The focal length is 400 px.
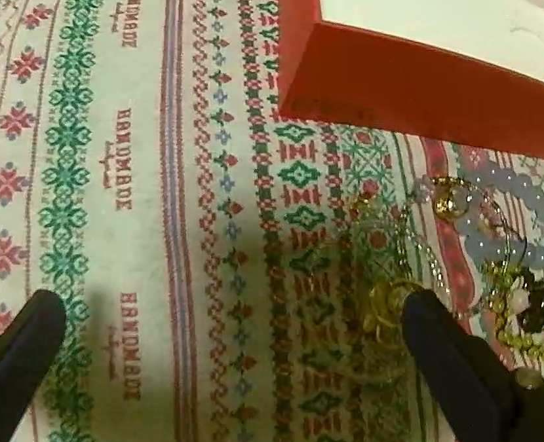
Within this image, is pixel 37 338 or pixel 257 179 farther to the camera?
pixel 257 179

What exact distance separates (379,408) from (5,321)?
0.147 meters

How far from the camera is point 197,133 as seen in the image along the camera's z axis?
0.499 ft

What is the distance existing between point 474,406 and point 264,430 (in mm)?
84

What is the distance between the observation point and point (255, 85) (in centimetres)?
16.4

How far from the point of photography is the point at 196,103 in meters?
0.155

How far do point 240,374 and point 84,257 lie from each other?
2.81 inches

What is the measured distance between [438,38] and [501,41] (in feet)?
0.151

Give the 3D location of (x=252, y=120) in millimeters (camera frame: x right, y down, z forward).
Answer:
(-8, -41, 159)

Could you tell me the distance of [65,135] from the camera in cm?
14.4

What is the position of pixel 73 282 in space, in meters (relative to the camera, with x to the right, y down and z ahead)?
(-0.072, 0.024, 0.134)

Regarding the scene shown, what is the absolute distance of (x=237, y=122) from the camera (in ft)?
0.515

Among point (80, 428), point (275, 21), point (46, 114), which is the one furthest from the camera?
point (275, 21)

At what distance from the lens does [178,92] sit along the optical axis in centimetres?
15.4

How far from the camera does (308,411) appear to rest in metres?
0.137

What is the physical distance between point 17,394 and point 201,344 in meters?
0.074

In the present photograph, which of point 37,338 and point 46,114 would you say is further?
point 46,114

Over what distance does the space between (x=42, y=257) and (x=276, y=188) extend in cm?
9.4

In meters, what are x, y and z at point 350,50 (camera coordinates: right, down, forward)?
(0.026, -0.054, 0.120)

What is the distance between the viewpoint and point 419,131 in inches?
6.76

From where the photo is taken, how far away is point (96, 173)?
0.144m

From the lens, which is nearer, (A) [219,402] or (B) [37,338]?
(B) [37,338]

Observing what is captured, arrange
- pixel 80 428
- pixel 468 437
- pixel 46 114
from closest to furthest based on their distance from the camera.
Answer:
pixel 468 437
pixel 80 428
pixel 46 114
